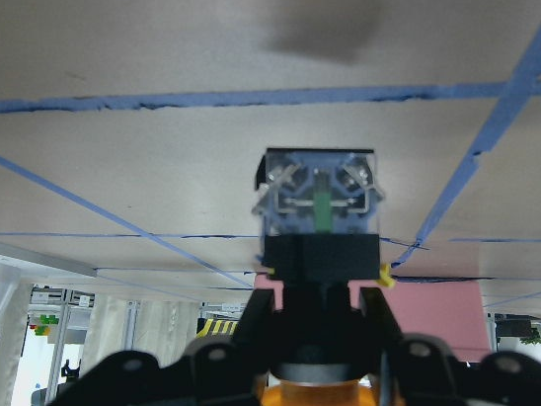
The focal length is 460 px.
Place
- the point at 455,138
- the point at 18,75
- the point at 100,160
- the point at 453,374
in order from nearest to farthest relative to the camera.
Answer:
1. the point at 453,374
2. the point at 18,75
3. the point at 455,138
4. the point at 100,160

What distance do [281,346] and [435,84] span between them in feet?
0.32

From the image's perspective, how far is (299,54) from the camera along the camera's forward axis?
5.57 inches

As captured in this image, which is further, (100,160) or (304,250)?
(100,160)

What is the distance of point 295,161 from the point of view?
0.13 metres

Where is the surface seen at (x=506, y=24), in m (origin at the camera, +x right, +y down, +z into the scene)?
(0.064, -0.048, 0.122)

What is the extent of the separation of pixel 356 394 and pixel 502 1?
0.364ft

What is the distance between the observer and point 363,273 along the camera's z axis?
13.0 centimetres

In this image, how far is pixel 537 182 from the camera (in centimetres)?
23.5

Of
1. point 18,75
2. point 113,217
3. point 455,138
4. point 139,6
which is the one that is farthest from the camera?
point 113,217

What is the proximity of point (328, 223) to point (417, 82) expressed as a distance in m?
0.06

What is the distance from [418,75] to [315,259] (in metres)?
0.07

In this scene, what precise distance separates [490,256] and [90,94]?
387 millimetres

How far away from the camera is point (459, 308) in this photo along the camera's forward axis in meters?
0.59

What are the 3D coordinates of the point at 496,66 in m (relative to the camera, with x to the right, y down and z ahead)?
(0.070, -0.042, 0.141)

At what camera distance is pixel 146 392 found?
0.326ft

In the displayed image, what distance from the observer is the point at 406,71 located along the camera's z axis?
146mm

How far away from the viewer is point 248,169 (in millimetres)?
240

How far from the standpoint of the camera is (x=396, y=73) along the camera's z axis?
0.15 metres

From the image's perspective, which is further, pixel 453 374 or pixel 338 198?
pixel 338 198

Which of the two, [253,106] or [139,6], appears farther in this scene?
[253,106]

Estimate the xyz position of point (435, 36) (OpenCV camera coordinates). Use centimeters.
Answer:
(4.7, -4.7, 12.8)

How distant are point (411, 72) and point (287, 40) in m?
0.04
